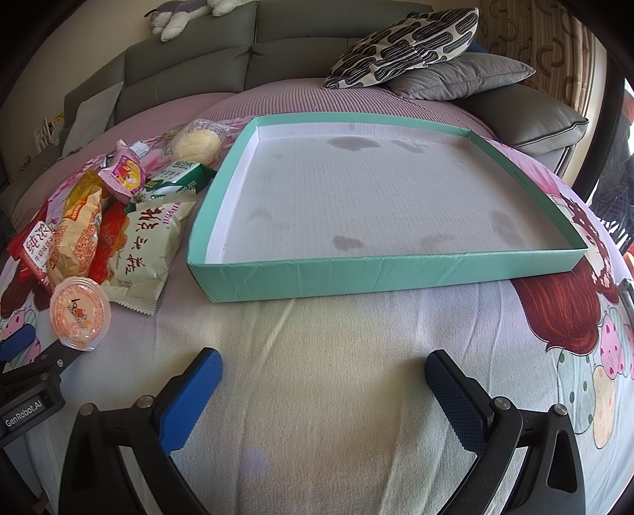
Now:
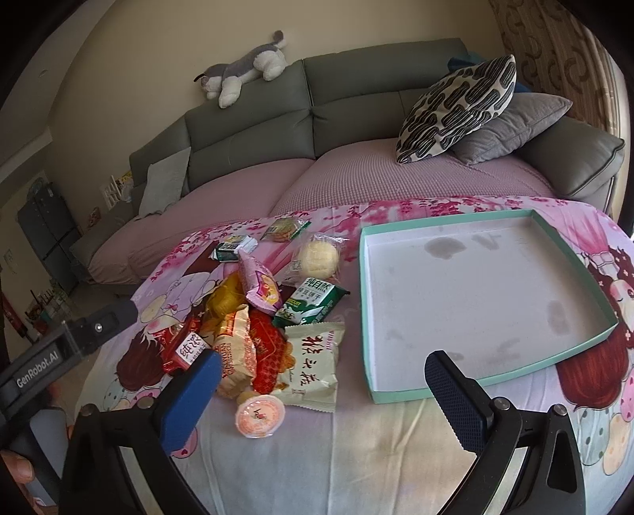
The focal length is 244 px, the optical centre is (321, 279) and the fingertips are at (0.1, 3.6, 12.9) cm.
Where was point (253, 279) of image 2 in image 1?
[116, 162]
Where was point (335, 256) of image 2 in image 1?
[215, 142]
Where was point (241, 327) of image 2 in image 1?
[88, 212]
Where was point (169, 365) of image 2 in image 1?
[20, 268]
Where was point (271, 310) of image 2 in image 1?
[127, 196]
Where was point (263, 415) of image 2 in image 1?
[82, 312]
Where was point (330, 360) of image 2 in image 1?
[163, 238]
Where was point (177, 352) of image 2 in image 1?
[24, 246]
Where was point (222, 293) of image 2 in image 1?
[82, 179]
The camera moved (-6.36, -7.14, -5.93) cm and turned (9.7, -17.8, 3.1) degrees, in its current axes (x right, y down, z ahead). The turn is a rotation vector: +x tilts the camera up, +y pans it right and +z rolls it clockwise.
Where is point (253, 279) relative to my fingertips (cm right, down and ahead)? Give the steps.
Same point in image 1: (116, 162)
Lens distortion: too large to triangulate
Estimated depth ≈ 27.7 cm
Right of the camera ≈ -7.9 cm
Down from the camera ≈ 0.0 cm
Offset = (right, down, depth) - fingertips = (-7.9, 0.0, 27.7) - (0.1, 3.6, 12.9) = (-8.0, -3.6, 14.8) cm
Would the fingertips close on that exact spot? no
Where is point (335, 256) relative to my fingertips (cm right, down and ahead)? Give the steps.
Same point in image 1: (215, 142)
Lens distortion: too large to triangulate
Estimated depth ≈ 31.8 cm
Right of the camera = (x - centre x) × depth / focal length = (335 - 321) × 31.8 / 244 = 1.8 cm
Down from the camera = (y - centre y) × depth / focal length = (256 - 279) × 31.8 / 244 = -3.0 cm
Offset = (right, down, depth) - fingertips = (1.8, -3.0, 31.8) - (0.1, 3.6, 12.9) = (1.7, -6.6, 18.9) cm
Would the fingertips close on that exact spot? no
